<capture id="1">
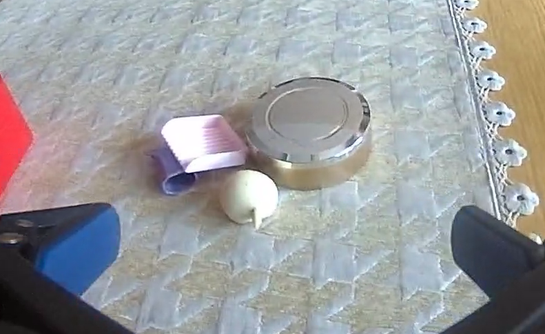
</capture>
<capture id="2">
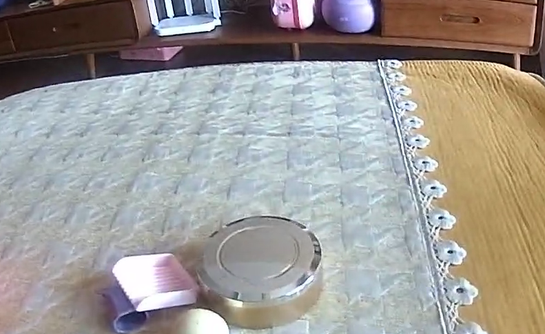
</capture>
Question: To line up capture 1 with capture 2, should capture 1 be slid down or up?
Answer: down

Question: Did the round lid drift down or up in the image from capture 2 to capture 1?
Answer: up

